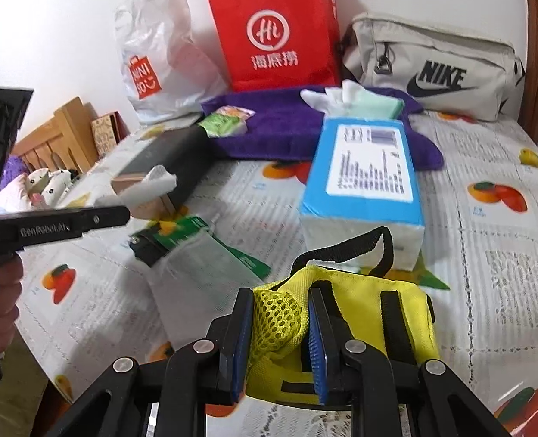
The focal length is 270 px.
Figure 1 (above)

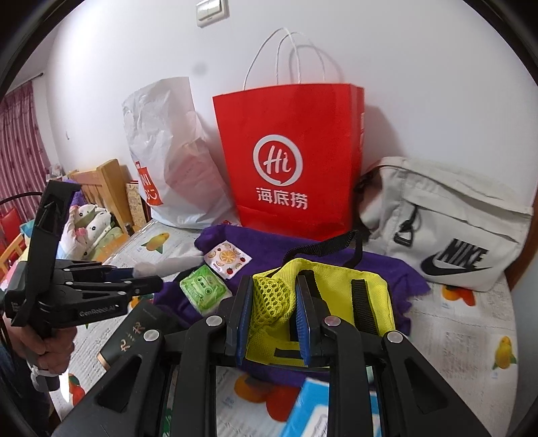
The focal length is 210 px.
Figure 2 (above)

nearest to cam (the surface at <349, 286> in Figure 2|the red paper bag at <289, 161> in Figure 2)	surface at <349, 286> in Figure 2
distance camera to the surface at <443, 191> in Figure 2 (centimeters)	21.4
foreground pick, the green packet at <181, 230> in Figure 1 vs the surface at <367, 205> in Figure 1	surface at <367, 205> in Figure 1
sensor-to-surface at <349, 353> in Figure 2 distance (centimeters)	5.5
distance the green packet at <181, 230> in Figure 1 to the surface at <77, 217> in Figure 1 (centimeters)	12.4
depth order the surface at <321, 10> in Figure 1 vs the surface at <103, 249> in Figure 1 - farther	surface at <321, 10> in Figure 1
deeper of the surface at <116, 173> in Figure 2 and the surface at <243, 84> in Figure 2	surface at <116, 173> in Figure 2
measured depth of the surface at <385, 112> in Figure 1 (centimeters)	29.6
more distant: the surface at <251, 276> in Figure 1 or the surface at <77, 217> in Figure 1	surface at <251, 276> in Figure 1
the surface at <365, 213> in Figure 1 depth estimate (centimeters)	16.8
